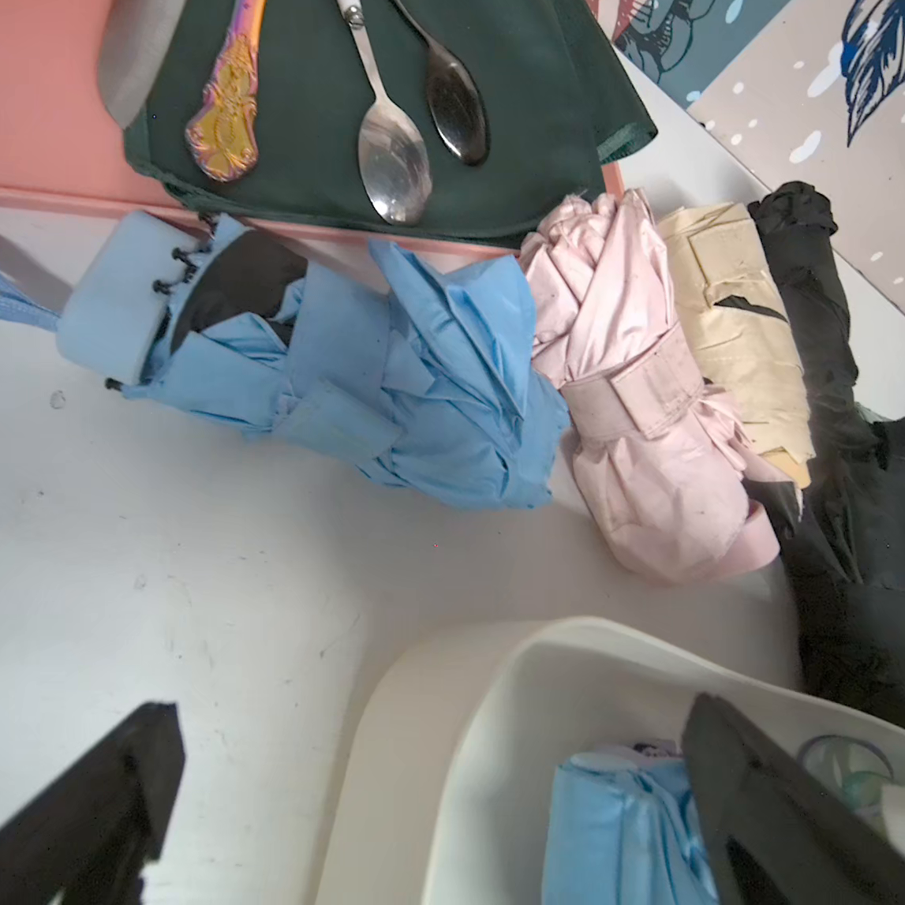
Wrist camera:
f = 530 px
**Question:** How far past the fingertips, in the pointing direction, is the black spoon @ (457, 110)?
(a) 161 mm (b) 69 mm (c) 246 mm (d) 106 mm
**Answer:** c

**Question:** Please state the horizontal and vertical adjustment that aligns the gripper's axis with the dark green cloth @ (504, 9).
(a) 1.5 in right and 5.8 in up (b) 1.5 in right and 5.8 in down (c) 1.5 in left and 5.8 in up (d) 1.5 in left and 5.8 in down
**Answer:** a

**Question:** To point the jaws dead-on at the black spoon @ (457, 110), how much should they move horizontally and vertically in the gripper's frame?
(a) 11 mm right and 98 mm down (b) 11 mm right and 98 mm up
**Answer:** b

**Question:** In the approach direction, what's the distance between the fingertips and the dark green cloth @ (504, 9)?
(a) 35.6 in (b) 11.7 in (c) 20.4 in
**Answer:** b

